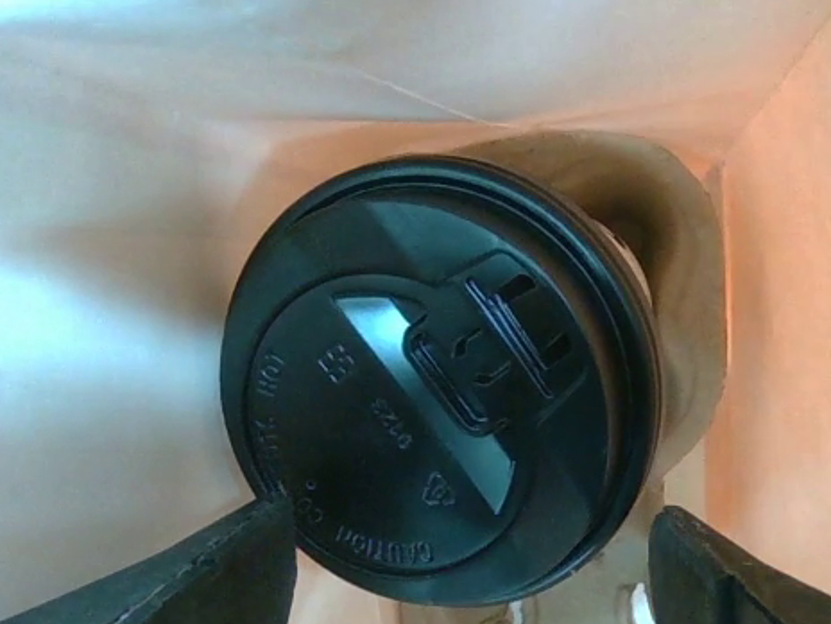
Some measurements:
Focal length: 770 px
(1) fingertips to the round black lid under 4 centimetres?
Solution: yes
